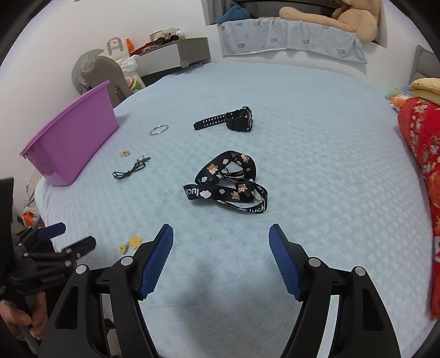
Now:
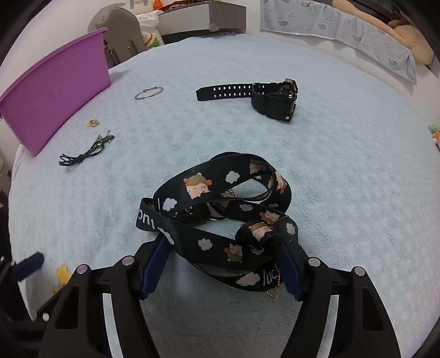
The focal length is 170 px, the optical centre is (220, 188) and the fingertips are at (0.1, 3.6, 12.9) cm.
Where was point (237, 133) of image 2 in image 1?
[222, 143]
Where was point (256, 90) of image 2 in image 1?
[227, 117]
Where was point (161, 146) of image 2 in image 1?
[184, 157]
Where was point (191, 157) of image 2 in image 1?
[202, 158]
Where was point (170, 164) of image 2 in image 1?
[193, 163]
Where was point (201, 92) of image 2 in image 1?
[196, 125]
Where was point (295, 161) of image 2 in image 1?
[253, 148]
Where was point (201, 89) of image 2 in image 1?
[196, 123]
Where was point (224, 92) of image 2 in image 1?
[209, 122]
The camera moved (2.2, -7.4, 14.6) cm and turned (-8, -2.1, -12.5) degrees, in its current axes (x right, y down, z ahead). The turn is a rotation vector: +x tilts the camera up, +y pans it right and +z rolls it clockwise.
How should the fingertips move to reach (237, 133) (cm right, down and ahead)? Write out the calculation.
In image 1: (222, 143)
Lens distortion: small
Without the rotation = (222, 143) rotated by (8, 2.1, 12.5) degrees = (241, 119)
Shift in y = 119 - 133 = -14 px
Pixels from centre = 119 - 188 = -69 px
Depth = (focal length * move down - pixels from centre * move ahead) / shift = (170 * (-7.4) - (-69) * 14.6) / (-14) = (-1258 - (-1007.4)) / (-14) = -250.6 / (-14) = 17.9 cm
Right of the camera = (x - centre x) * depth / focal length = (237 - 220) * 17.9 / 170 = 1.8 cm
Down from the camera = (y - centre y) * depth / focal length = (133 - 188) * 17.9 / 170 = -5.8 cm
From the fingertips = (right, down, depth) - fingertips = (1.8, -5.8, 17.9) - (0.1, 3.6, 12.9) = (1.7, -9.4, 5.0) cm
Between the fingers? no
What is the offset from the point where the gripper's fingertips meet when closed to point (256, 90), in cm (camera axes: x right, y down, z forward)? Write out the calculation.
In image 1: (227, 117)
Lens distortion: too large to triangulate
Estimated depth ≈ 19.6 cm
Right of the camera ≈ 4.7 cm
Down from the camera ≈ -13.1 cm
From the fingertips = (right, down, depth) - fingertips = (4.7, -13.1, 19.6) - (0.1, 3.6, 12.9) = (4.6, -16.7, 6.7) cm
Between the fingers? no
